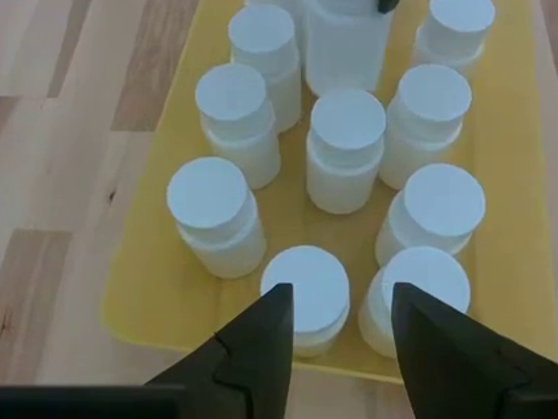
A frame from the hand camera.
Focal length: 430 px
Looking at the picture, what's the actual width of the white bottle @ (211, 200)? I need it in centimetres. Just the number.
3.7
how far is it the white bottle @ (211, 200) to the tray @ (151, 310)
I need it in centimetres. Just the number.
6.2
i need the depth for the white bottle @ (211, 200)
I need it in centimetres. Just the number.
18.8
